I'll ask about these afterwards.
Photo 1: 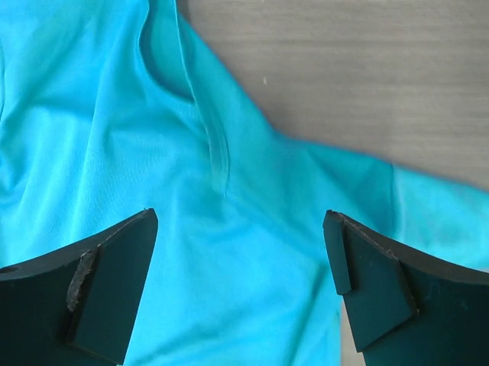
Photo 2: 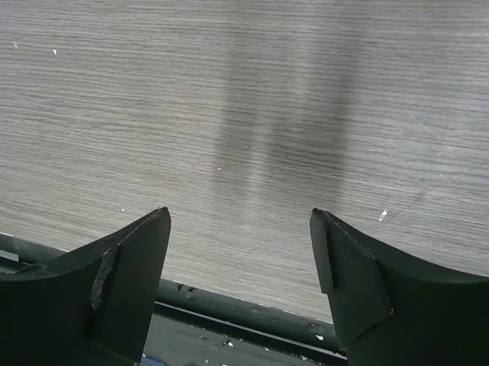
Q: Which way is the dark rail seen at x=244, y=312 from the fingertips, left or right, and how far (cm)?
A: 0.2cm to the right
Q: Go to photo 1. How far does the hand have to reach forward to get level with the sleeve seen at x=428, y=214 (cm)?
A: 5.1cm
